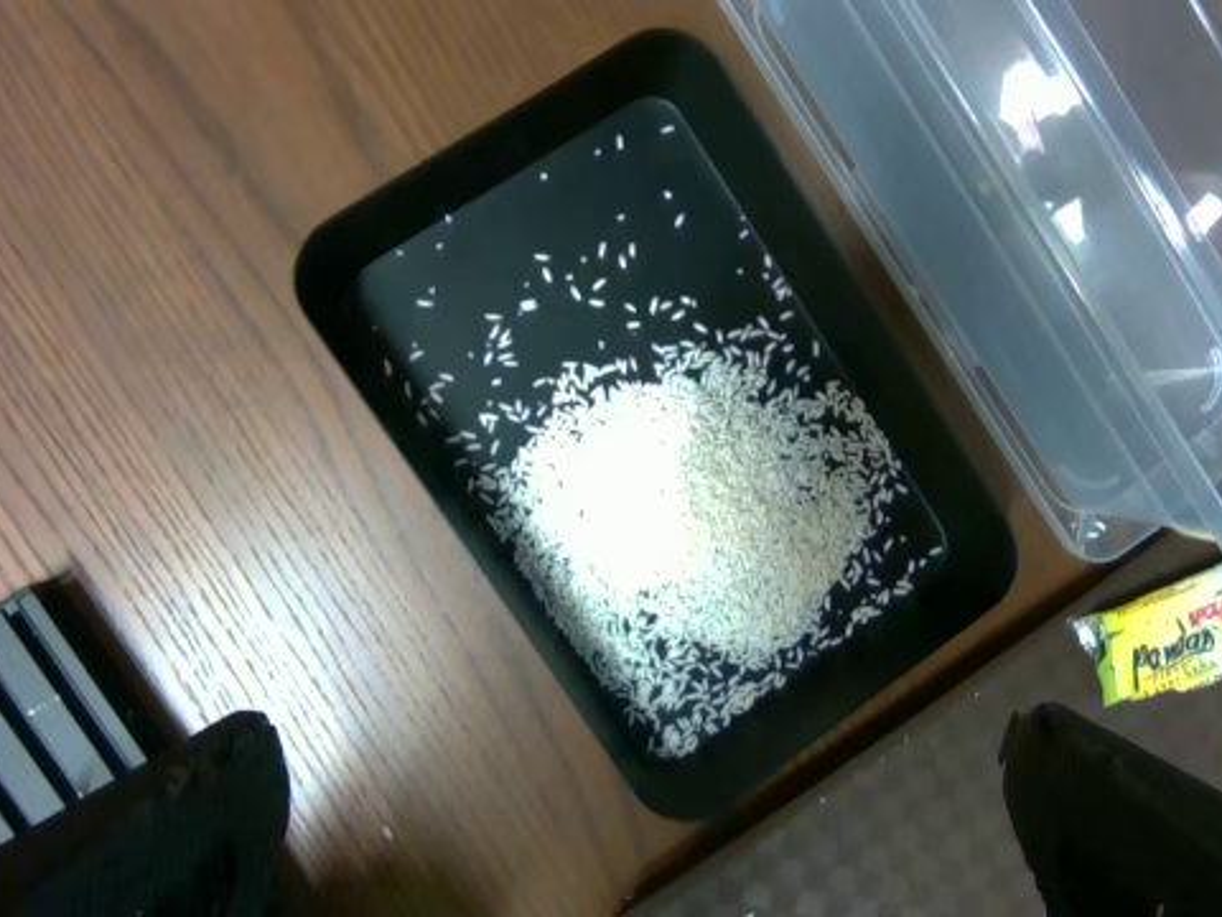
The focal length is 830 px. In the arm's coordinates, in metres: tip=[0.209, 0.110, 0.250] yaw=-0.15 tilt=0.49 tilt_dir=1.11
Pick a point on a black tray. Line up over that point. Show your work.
Black tray: at (660, 72)
Spot straight below the gripper: (538, 546)
Error right in the picture: about 0.049 m
Error up in the picture: about 0.201 m
Picture right, in the arm's axes = (cos(yaw), sin(yaw)) = (cos(-0.15), sin(-0.15)) = (0.989, -0.149)
Picture up, in the arm's axes = (-sin(yaw), cos(yaw)) = (0.149, 0.989)
Move = error right * picture right + error up * picture up = 0.049 * (0.989, -0.149) + 0.201 * (0.149, 0.989) = (0.078, 0.191) m
New position = tip + move = (0.209, 0.110) + (0.078, 0.191) = (0.287, 0.301) m
Length of the move = sqrt(0.078^2 + 0.191^2) = 0.206 m
Already lined up (within 0.02 m)? 0.206 >= 0.02, so no
